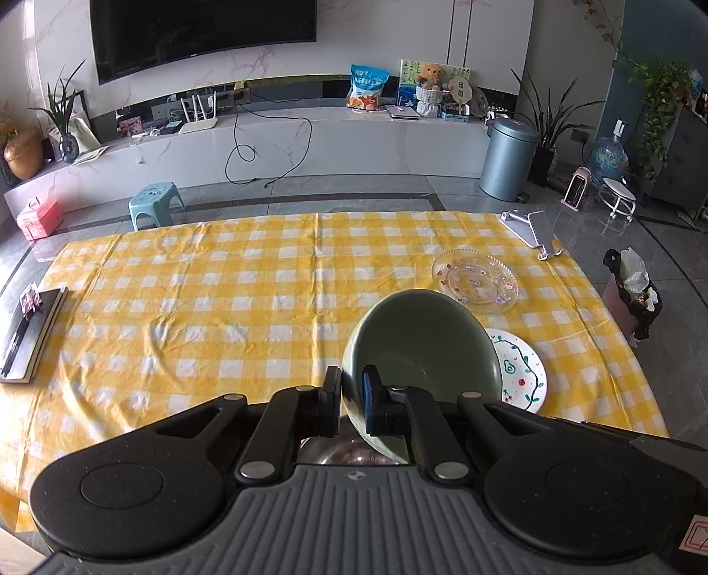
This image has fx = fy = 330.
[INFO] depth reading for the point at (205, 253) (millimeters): 533
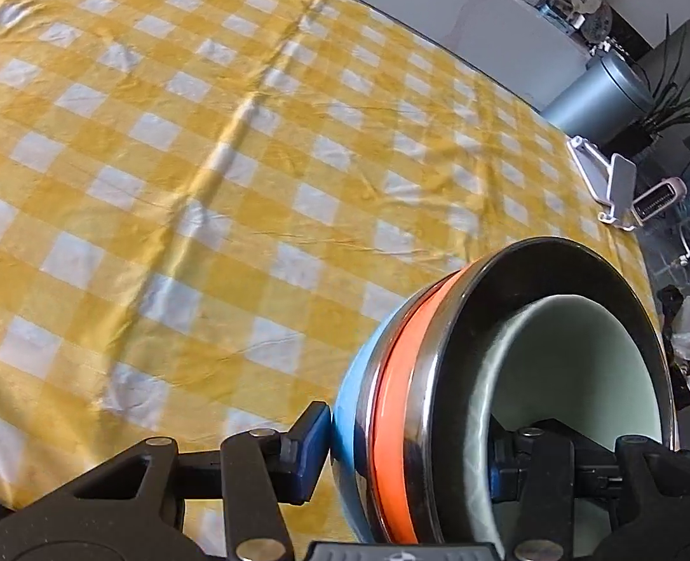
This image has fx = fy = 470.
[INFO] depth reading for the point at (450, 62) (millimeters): 530
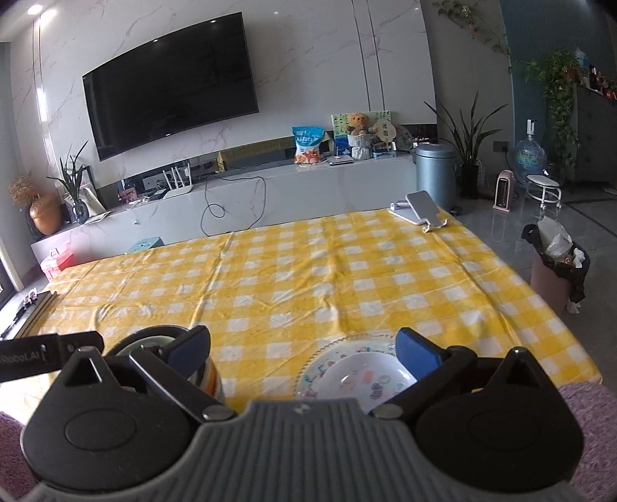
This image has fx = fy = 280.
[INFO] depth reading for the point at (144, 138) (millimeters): 1533
